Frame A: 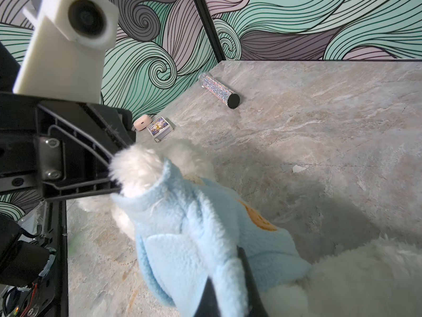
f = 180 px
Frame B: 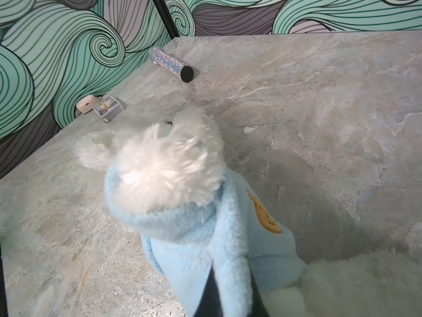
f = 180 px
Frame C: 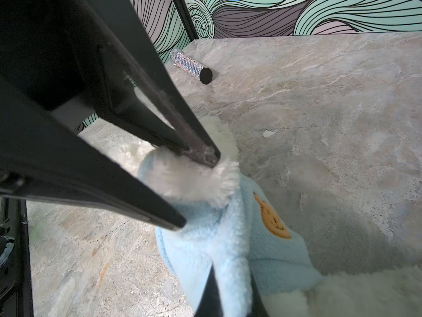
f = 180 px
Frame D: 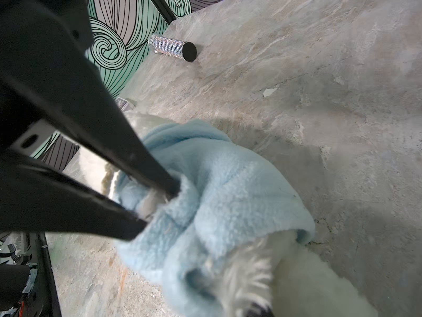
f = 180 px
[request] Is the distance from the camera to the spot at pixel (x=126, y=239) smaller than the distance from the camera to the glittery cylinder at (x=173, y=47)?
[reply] yes
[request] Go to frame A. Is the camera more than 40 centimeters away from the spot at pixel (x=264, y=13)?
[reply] yes
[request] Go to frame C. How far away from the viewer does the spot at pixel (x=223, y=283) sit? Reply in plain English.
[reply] The spot at pixel (x=223, y=283) lies at roughly 6.3 centimeters from the camera.
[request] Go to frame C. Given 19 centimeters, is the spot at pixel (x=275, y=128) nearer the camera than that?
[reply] no
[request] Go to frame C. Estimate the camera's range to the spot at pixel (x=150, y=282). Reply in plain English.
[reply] The scene depth at the spot at pixel (x=150, y=282) is 23.0 centimeters.
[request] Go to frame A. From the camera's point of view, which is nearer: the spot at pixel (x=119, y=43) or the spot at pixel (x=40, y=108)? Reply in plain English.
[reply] Between the spot at pixel (x=119, y=43) and the spot at pixel (x=40, y=108), the one closer to the camera is the spot at pixel (x=40, y=108).
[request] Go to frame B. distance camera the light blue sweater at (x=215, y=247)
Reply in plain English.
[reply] Measured from the camera, the light blue sweater at (x=215, y=247) is 7.1 centimeters away.
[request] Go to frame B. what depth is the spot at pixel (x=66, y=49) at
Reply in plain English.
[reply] Relative to the camera, the spot at pixel (x=66, y=49) sits at a depth of 57.8 centimeters.
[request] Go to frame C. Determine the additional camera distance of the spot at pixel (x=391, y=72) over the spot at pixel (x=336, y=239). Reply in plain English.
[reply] Taking the spot at pixel (x=336, y=239) as the reference, the spot at pixel (x=391, y=72) is farther away by 8.6 centimeters.
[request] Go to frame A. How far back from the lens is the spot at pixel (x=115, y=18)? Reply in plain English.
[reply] Looking through the camera, the spot at pixel (x=115, y=18) is about 13.8 centimeters away.
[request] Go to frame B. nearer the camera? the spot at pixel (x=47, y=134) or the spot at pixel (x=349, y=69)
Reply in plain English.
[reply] Between the spot at pixel (x=349, y=69) and the spot at pixel (x=47, y=134), the nearer to the camera turns out to be the spot at pixel (x=349, y=69).
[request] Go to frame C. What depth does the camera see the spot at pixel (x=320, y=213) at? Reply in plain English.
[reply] From where the picture was taken, the spot at pixel (x=320, y=213) is about 18.9 centimeters away.
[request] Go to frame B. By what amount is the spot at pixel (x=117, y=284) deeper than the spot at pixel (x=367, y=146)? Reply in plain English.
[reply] The depth gap between the spot at pixel (x=367, y=146) and the farther spot at pixel (x=117, y=284) is 3.1 centimeters.
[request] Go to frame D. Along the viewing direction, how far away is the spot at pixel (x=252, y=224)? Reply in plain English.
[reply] The spot at pixel (x=252, y=224) has a depth from the camera of 6.0 centimeters.
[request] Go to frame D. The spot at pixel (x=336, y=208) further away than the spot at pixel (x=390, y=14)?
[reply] no
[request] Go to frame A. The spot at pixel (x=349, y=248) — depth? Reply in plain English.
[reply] The distance between the camera and the spot at pixel (x=349, y=248) comes out to 18.5 centimeters.
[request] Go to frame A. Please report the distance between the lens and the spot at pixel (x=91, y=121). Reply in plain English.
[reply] The scene depth at the spot at pixel (x=91, y=121) is 12.8 centimeters.
